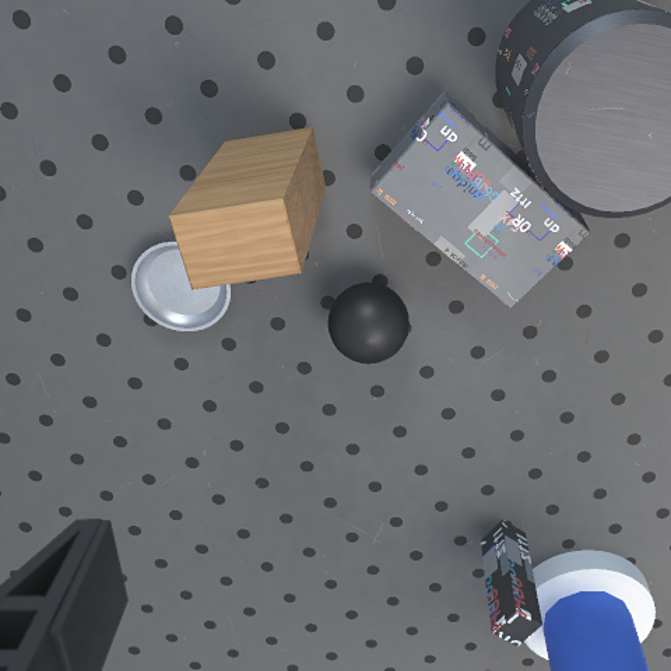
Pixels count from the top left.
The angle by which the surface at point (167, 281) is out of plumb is 90 degrees.
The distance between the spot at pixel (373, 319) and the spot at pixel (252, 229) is 4.3 inches.
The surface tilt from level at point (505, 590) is 89 degrees.
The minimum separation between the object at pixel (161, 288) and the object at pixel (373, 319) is 2.1 inches.
